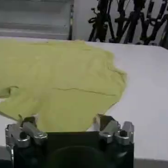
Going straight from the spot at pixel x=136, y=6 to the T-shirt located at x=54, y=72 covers 1.1 metres.
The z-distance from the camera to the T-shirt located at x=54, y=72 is 0.4 metres.
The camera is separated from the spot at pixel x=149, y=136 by 0.2 metres.
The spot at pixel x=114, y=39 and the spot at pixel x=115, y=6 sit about 0.5 metres from each other.
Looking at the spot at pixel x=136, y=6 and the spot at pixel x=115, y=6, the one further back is the spot at pixel x=115, y=6.
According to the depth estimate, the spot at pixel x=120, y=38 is 1.3 metres from the camera.
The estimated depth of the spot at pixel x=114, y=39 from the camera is 1.3 metres.
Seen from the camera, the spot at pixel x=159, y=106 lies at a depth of 0.3 metres.
